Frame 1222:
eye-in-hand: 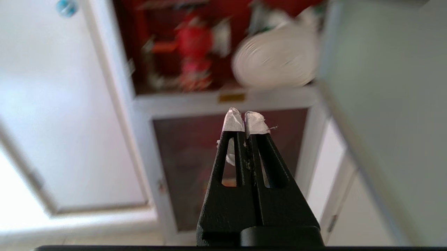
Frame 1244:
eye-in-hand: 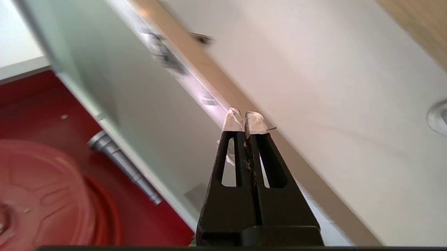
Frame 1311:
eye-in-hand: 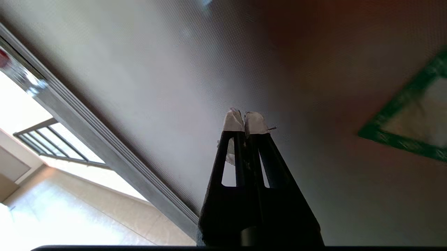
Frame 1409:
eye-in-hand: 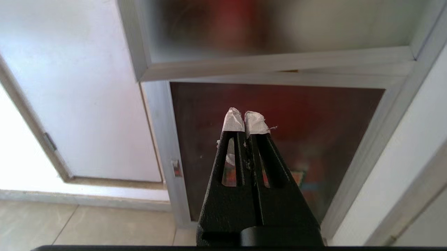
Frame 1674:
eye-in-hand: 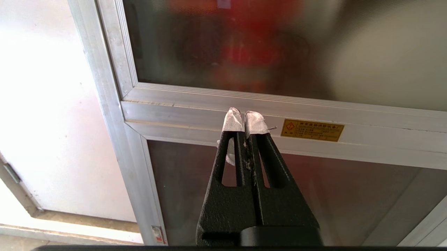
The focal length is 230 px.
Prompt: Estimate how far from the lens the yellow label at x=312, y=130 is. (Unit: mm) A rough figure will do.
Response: Its depth is about 353 mm.

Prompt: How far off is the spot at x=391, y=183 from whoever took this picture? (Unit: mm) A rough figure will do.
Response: About 399 mm from the camera.

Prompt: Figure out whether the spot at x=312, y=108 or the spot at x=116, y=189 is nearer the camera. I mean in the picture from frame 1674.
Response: The spot at x=312, y=108.

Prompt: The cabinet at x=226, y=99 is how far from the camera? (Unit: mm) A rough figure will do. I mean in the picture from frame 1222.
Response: The depth is 743 mm.

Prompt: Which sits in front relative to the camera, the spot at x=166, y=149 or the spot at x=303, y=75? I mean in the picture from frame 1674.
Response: The nearer one is the spot at x=303, y=75.

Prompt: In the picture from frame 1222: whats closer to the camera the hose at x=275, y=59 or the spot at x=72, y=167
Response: Closer: the hose at x=275, y=59

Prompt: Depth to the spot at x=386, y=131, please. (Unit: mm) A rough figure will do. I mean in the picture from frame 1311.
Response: I'd say 270 mm.

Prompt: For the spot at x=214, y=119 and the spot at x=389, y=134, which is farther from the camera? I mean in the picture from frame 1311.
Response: The spot at x=214, y=119.

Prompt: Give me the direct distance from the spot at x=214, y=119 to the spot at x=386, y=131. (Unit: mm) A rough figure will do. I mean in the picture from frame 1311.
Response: approx 248 mm

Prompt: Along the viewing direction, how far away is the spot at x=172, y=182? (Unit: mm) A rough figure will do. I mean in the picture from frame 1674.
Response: Estimated at 462 mm.

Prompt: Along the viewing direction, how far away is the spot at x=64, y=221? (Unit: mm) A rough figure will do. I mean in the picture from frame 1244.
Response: Approximately 442 mm.

